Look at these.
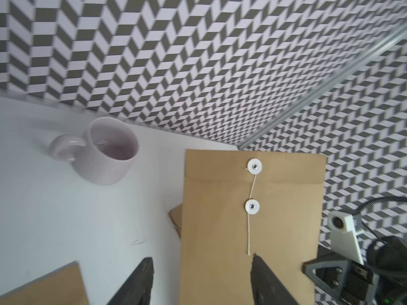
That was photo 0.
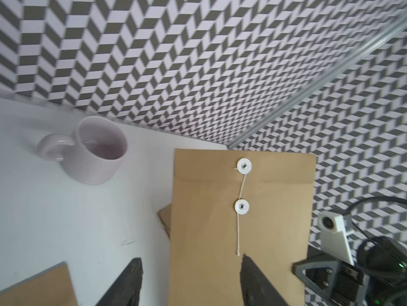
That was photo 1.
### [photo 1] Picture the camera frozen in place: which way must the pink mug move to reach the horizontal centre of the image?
right

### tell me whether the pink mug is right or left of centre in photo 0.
left

